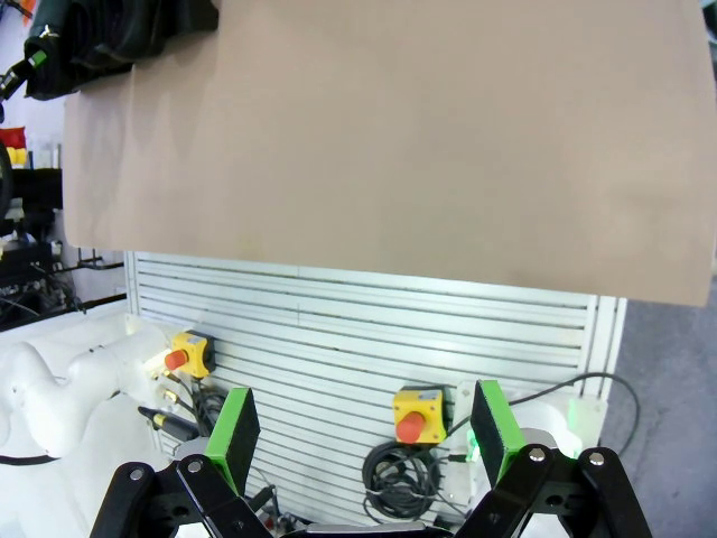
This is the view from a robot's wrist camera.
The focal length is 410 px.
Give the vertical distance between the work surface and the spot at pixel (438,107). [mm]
0 millimeters
